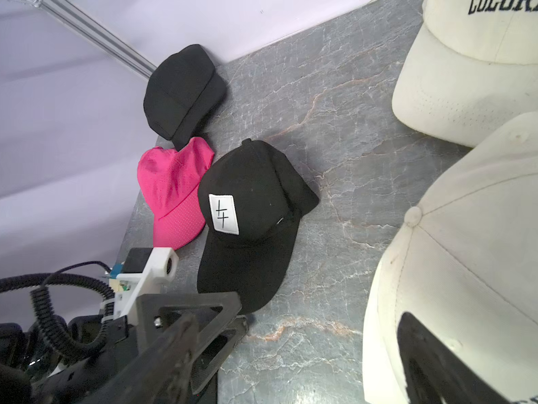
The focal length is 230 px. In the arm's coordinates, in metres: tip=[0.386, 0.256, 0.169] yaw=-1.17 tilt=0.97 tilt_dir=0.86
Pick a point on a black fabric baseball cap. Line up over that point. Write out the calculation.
Black fabric baseball cap: at (256, 198)
Where the gripper would land: (371, 312)
Error right in the image ≈ -0.122 m
Error up in the image ≈ 0.112 m
Image right, in the arm's axes = (cos(yaw), sin(yaw)) = (cos(-1.17), sin(-1.17)) = (0.390, -0.921)
Image up, in the arm's axes = (-sin(yaw), cos(yaw)) = (0.921, 0.390)
Move = error right · image right + error up · image up = -0.122 · (0.390, -0.921) + 0.112 · (0.921, 0.390) = (0.056, 0.156) m
New position = tip + move = (0.386, 0.256) + (0.056, 0.156) = (0.442, 0.412) m
Distance to move = √(0.056² + 0.156²) = 0.166 m
Lined up to begin with (within 0.02 m)? 0.166 ≥ 0.02, so no
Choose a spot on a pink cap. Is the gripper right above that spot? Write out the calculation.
Pink cap: at (170, 170)
Where the gripper would land: (371, 312)
Error right in the image ≈ -0.323 m
Error up in the image ≈ 0.200 m
Image right, in the arm's axes = (cos(yaw), sin(yaw)) = (cos(-1.17), sin(-1.17)) = (0.390, -0.921)
Image up, in the arm's axes = (-sin(yaw), cos(yaw)) = (0.921, 0.390)
Move = error right · image right + error up · image up = -0.323 · (0.390, -0.921) + 0.200 · (0.921, 0.390) = (0.058, 0.375) m
New position = tip + move = (0.386, 0.256) + (0.058, 0.375) = (0.444, 0.631) m
Distance to move = √(0.058² + 0.375²) = 0.379 m
Lined up (within 0.02 m)? 0.379 ≥ 0.02, so no
